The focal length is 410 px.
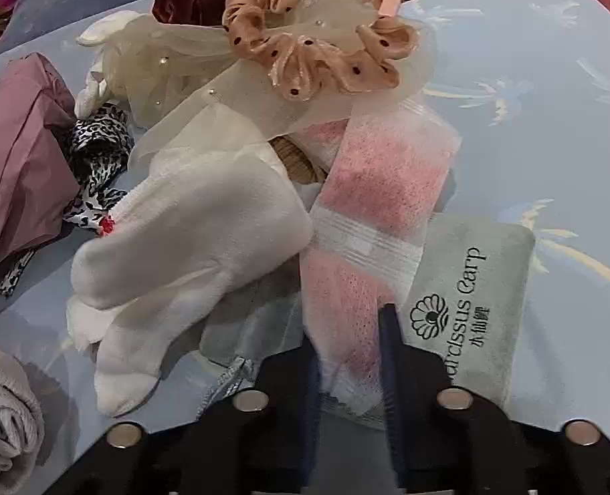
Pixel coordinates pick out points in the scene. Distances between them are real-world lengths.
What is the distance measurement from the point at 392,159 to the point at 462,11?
0.556 ft

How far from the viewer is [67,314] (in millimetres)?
140

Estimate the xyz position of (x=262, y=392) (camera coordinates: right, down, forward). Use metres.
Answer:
(-0.009, 0.031, 0.084)

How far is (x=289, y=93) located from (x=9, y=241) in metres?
0.13

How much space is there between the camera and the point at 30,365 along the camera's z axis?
0.14 metres

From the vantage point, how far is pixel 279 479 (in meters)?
0.07

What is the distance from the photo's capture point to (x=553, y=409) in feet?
0.33

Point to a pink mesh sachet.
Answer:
(376, 201)

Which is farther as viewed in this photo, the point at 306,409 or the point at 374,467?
the point at 374,467

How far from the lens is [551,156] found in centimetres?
15.1

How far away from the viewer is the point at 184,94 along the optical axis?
0.17 m

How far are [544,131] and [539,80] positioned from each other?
0.139 ft

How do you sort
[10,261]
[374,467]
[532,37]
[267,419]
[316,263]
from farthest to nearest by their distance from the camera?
[532,37]
[10,261]
[316,263]
[374,467]
[267,419]

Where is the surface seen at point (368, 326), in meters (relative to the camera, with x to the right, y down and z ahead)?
(0.018, 0.024, 0.120)

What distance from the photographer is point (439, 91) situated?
0.18 m

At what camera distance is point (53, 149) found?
143mm

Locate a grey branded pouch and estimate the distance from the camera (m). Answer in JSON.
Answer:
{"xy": [475, 300], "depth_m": 0.122}

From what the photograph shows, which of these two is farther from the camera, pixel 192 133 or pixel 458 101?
pixel 458 101

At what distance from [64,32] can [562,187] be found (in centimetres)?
47.5
